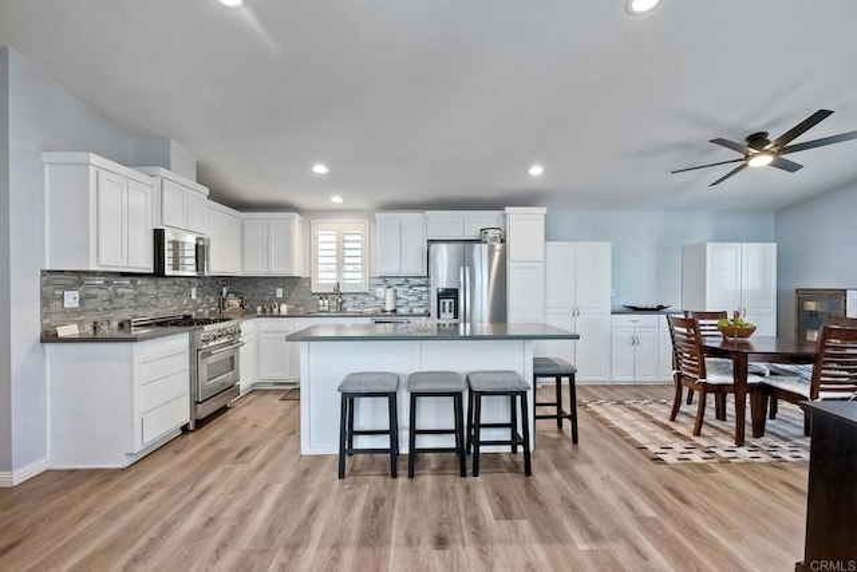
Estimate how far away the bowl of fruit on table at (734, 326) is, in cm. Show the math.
Edge pixels: (717, 326), (755, 326)
Real size ≈ 34.8 cm
Size in the image = 755 − 717 = 38 px
Focal length ≈ 410 px
Distance from the camera = focal length × real size / size in the image = 410 × 34.8 / 38 = 375.5 cm
